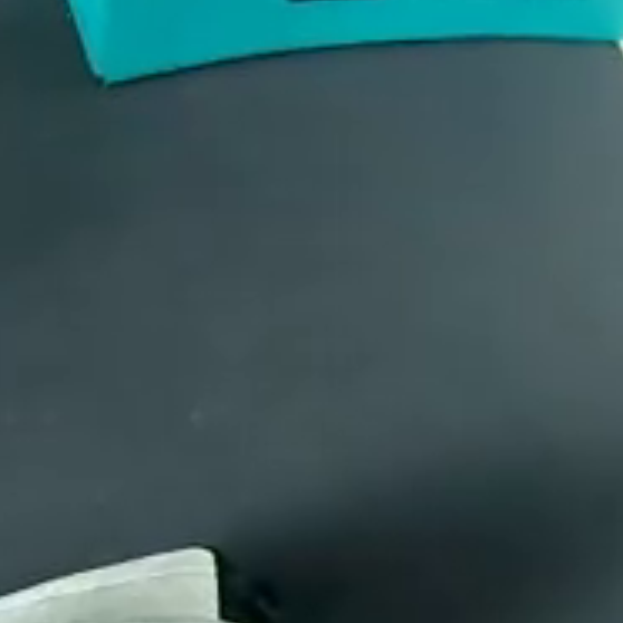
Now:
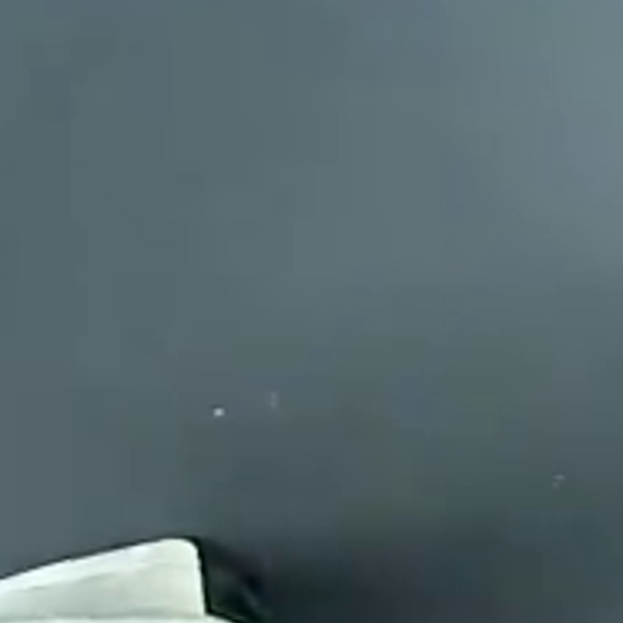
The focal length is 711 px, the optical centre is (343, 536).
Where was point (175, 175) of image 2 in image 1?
[178, 283]
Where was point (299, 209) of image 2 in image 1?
[246, 304]
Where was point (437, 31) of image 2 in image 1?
[335, 185]
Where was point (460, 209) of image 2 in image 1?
[340, 301]
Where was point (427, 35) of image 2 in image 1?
[328, 188]
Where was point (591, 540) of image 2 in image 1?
[416, 496]
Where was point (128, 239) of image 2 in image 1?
[152, 319]
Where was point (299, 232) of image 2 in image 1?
[246, 317]
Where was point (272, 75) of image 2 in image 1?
[233, 220]
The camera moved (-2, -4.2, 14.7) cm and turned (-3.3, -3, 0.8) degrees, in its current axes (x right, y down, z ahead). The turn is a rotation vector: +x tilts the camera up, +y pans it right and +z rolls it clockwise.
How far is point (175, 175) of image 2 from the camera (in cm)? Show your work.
Match in image 1: (178, 283)
Lens distortion: too large to triangulate
Estimated depth ≈ 16.7 cm
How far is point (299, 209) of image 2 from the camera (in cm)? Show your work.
Match in image 1: (246, 304)
Lens distortion: too large to triangulate
Estimated depth ≈ 17.7 cm
